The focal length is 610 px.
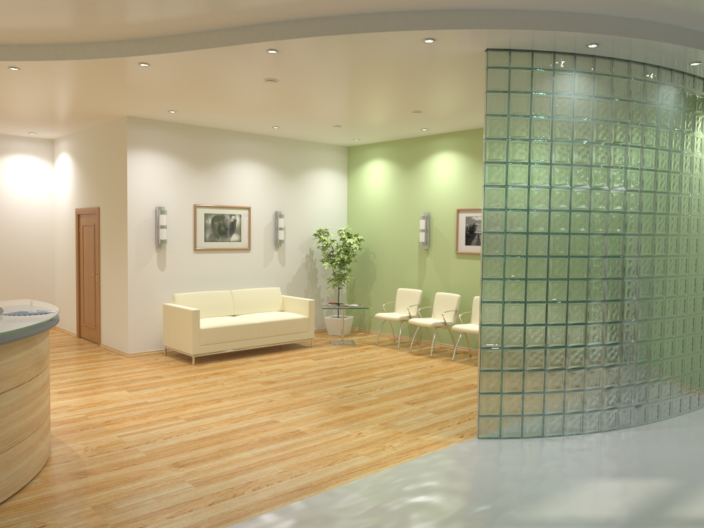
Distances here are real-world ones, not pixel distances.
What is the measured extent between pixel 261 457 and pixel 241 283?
17.0 ft

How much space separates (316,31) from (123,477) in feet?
12.1

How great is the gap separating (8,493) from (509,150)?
4.54 m

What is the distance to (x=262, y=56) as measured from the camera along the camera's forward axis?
546 cm

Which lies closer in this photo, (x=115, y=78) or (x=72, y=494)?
(x=72, y=494)

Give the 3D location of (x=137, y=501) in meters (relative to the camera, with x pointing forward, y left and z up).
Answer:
(4.02, 1.41, -1.57)

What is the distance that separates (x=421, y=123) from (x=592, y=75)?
357 cm

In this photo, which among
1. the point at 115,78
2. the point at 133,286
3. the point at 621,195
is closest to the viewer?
the point at 621,195

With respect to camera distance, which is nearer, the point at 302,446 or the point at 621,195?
the point at 302,446

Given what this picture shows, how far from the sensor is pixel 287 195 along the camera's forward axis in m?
10.3

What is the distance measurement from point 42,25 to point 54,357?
4938 mm

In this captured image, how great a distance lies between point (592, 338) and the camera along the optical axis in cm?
547

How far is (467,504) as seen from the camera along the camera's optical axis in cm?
404

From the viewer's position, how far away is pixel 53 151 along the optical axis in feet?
35.2

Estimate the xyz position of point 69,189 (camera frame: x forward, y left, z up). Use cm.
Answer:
(1020, 473, 125)

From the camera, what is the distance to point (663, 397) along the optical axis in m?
5.92

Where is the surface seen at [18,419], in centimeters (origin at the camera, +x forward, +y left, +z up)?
(410, 225, -105)

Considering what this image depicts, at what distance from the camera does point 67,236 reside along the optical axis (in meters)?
10.3

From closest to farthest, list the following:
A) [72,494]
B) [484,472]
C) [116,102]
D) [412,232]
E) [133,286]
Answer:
[72,494] < [484,472] < [116,102] < [133,286] < [412,232]

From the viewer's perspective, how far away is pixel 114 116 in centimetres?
845

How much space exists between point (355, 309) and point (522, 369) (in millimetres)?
5962

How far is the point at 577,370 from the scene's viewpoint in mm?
5428

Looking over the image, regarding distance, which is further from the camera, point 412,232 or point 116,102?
point 412,232
